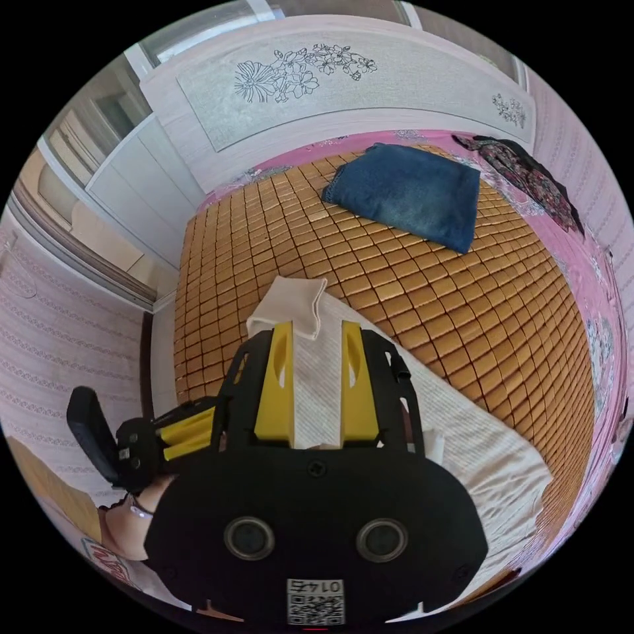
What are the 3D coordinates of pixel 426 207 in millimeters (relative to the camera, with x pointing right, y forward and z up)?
(185, 250, 196)

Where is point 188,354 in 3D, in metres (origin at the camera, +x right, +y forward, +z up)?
(-0.233, 0.283, -0.056)

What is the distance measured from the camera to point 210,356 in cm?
27.2

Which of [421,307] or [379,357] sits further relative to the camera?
[421,307]

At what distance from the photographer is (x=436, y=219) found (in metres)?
0.24

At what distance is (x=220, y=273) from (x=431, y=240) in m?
0.39

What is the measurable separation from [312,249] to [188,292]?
27.3 cm

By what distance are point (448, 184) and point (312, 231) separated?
0.983ft

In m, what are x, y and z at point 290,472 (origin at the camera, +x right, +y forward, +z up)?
(-0.008, 0.043, -0.042)

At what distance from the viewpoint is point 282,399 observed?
70mm

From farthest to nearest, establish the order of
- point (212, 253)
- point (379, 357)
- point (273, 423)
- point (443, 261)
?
point (212, 253), point (443, 261), point (379, 357), point (273, 423)

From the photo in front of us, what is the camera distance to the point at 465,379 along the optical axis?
0.626 ft

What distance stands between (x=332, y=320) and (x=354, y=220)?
7.72 inches

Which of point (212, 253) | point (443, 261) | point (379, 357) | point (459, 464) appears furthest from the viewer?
point (212, 253)

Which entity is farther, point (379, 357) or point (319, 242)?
point (319, 242)

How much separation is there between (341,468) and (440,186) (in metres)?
0.44

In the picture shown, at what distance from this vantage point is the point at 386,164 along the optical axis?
0.29 meters

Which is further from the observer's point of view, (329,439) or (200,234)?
(200,234)

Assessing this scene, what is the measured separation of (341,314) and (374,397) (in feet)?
0.59

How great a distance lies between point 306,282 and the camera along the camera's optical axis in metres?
0.27

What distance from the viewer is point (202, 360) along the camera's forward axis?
275 mm

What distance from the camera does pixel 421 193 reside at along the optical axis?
10.17 inches

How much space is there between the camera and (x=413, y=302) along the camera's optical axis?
23.7 cm
